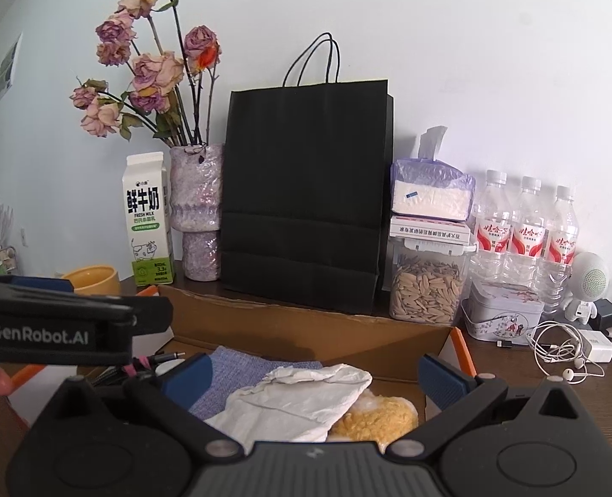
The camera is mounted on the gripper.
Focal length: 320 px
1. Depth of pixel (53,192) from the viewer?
It's about 88.2 cm away.
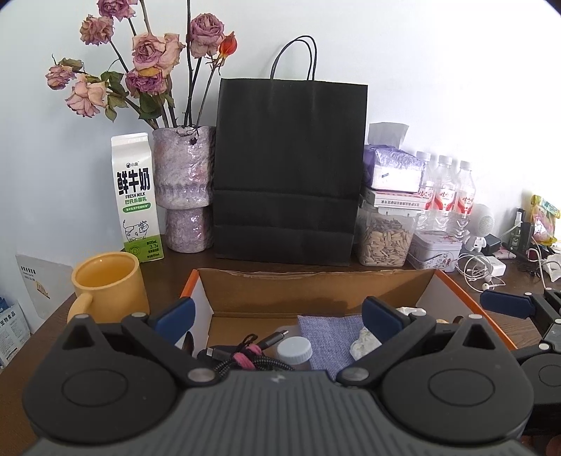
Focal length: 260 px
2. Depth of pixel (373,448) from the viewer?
It's about 3.4 cm away.
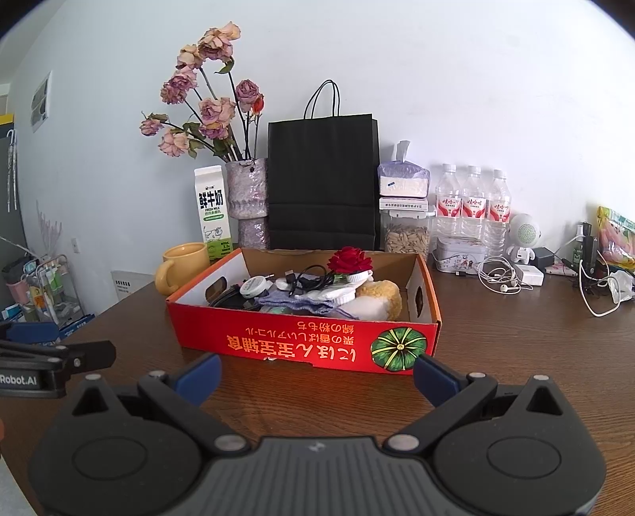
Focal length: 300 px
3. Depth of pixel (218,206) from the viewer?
It's about 67.4 cm away.
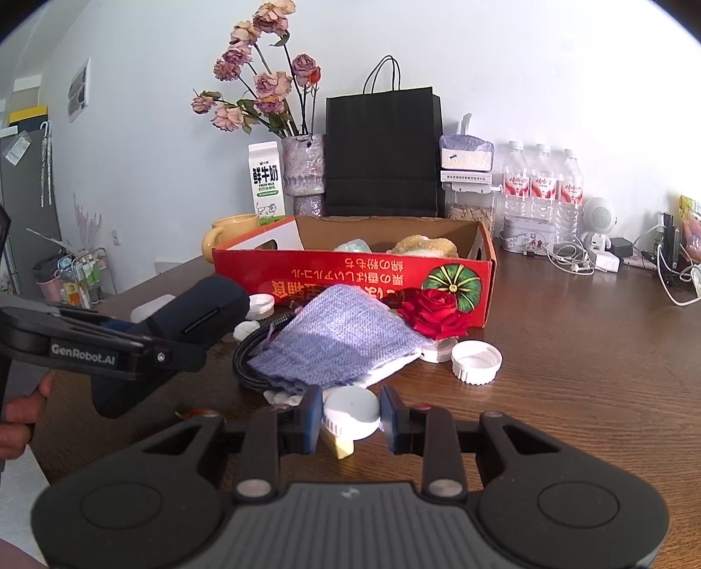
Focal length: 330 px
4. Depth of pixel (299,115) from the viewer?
It's about 70.6 cm away.
